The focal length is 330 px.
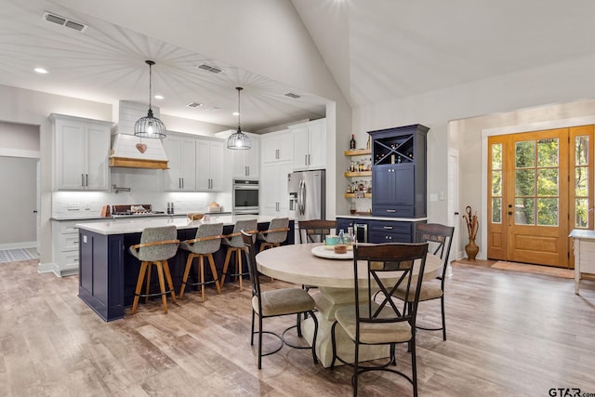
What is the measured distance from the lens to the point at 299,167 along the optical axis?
6652 millimetres

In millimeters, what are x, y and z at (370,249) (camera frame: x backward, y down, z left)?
(-1804, 277, -396)

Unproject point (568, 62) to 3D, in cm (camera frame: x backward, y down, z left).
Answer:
(-409, -167, -333)

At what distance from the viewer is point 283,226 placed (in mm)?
4711

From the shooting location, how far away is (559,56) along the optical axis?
161 inches

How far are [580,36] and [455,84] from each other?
1.49m

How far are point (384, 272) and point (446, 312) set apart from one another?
186 centimetres

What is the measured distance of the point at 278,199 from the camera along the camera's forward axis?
7227 millimetres

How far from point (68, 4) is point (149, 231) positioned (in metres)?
2.23

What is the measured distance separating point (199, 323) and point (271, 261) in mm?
1341

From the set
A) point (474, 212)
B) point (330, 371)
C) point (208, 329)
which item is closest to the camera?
point (330, 371)

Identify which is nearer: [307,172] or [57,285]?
[57,285]

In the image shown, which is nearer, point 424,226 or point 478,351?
point 478,351

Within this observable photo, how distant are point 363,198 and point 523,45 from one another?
3138 mm

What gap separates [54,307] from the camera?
143 inches

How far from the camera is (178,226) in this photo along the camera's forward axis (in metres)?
3.88

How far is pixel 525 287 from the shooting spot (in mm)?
4371

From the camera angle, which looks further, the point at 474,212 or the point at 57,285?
the point at 474,212

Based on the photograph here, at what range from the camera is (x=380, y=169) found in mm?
5422

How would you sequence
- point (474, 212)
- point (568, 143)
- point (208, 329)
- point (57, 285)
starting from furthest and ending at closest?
1. point (474, 212)
2. point (568, 143)
3. point (57, 285)
4. point (208, 329)

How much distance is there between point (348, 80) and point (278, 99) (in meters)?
1.25

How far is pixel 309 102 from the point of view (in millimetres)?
6012

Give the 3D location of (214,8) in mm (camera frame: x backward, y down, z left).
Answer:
(-4074, -2324, 1019)
